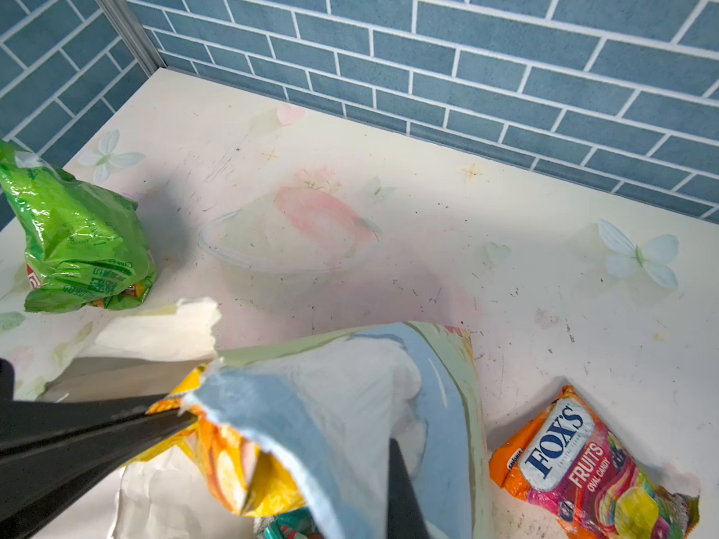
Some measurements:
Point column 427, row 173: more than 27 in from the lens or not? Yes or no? No.
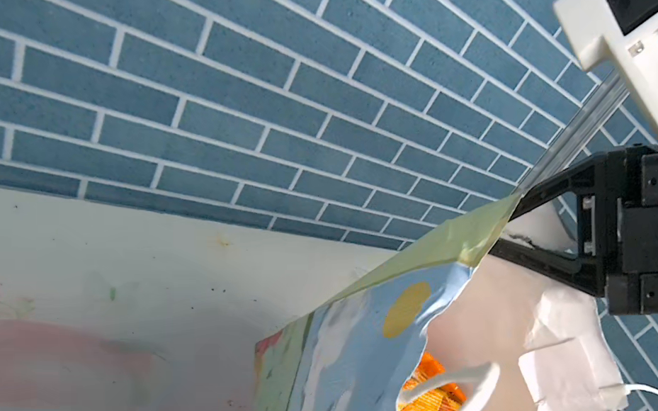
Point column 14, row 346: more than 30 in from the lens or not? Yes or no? No.
